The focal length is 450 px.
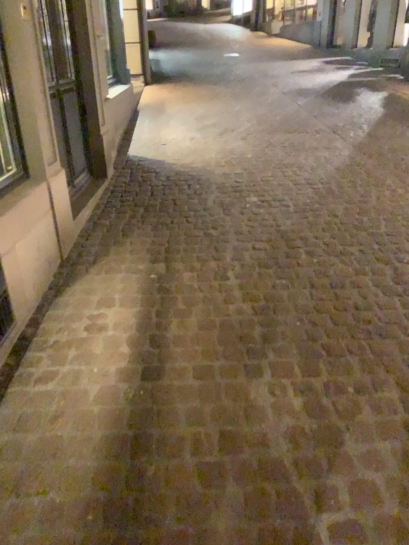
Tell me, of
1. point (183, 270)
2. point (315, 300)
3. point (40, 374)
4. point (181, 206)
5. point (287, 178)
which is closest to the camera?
point (40, 374)

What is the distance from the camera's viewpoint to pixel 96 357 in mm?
1881

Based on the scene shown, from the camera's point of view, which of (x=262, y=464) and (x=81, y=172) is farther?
(x=81, y=172)

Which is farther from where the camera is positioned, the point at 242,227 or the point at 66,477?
the point at 242,227

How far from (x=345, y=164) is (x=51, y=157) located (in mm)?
2747

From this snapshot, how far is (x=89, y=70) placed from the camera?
3.39 metres

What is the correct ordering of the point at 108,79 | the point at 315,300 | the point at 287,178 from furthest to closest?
the point at 108,79, the point at 287,178, the point at 315,300

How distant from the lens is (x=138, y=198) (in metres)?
3.45

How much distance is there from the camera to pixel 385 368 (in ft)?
5.93

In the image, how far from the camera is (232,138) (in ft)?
15.9

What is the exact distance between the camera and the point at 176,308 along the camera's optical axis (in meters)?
2.19

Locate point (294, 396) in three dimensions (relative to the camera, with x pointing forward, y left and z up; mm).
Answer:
(1690, -339, -486)

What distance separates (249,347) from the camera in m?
1.93

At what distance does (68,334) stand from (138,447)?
2.36 ft

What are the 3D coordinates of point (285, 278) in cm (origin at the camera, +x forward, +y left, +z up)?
(241, -44, -7)

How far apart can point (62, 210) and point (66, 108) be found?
43.3 inches

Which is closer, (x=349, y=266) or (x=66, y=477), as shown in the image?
(x=66, y=477)

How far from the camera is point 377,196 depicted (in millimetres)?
3436

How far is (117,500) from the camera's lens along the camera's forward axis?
1.33m

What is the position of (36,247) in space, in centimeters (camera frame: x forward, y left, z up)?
(217, 81, 9)

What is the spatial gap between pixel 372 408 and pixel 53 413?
1.16 meters

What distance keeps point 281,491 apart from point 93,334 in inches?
41.5

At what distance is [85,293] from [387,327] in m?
1.47
